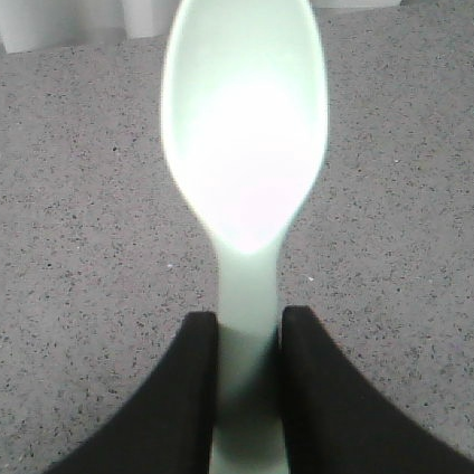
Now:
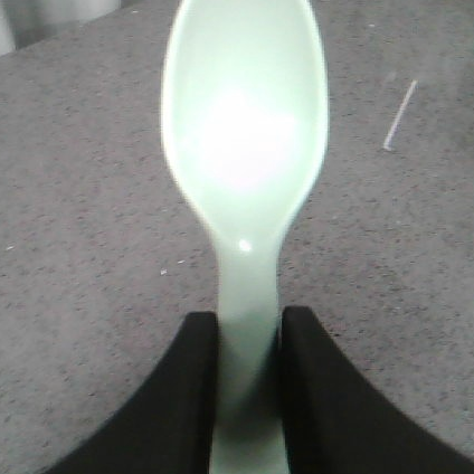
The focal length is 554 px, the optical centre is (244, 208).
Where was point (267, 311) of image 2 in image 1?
moved
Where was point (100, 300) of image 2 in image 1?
[467, 232]
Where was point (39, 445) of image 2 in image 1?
[415, 329]
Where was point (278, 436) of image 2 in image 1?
moved
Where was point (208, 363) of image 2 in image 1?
on the gripper
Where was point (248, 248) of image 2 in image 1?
moved
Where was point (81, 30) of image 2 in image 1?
[452, 3]
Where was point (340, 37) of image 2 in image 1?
out of view
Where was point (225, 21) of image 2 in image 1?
moved
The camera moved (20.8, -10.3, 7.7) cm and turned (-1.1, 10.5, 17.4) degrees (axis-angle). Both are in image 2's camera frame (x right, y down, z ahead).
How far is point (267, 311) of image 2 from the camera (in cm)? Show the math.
Same point in image 1: it moved, so can't triangulate
Depth: about 11.2 cm
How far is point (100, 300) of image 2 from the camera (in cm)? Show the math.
Same point in image 1: (467, 232)
Lens distortion: small
Without the rotation = (467, 232) rotated by (1.1, -10.5, -17.4) degrees = (353, 171)
Shift in x = 353 - 100 = 253 px
Pixels from centre = 353 - 244 = 109 px
Depth = (focal length * move right - pixels from centre * move ahead) / shift = (554 * 20.8 - 109 * 7.7) / 253 = (11523.2 - 839.3) / 253 = 10683.9 / 253 = 42.2 cm
